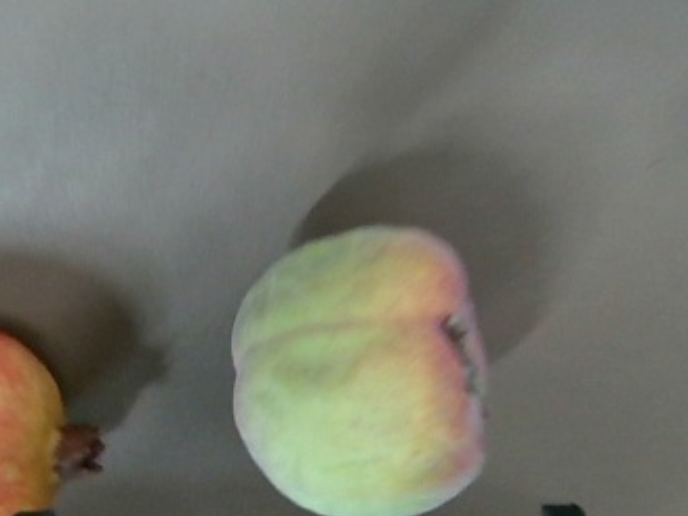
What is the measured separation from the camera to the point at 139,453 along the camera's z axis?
0.294 m

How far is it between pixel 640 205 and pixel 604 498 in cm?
11.6

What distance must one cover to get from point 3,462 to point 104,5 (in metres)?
0.130

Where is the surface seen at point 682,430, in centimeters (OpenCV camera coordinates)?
(11.9, 6.0, 28.5)

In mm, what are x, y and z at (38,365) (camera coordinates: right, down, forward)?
(-95, 33, 255)

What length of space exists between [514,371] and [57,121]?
0.546ft

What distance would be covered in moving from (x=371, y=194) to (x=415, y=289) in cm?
4.9

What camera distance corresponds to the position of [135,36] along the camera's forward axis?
22.9 centimetres

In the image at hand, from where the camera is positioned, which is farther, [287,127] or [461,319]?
[287,127]

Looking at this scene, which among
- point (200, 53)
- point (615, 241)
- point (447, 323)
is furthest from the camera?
point (615, 241)

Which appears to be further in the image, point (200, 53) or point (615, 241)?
point (615, 241)

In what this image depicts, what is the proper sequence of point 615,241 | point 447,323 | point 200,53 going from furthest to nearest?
point 615,241 > point 200,53 > point 447,323

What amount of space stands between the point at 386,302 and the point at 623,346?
106 mm

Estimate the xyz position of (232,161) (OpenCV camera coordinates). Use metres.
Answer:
(-0.033, -0.029, 0.245)

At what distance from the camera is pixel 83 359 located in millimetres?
276

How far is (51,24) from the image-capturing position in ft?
0.745

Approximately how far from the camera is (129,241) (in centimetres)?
25.7

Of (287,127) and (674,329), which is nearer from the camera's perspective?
(287,127)

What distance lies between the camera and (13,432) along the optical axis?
0.757 ft

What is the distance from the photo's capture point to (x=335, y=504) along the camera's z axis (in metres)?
0.210

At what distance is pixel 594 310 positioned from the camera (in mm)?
265

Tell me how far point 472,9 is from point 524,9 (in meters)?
0.015

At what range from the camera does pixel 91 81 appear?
234 millimetres
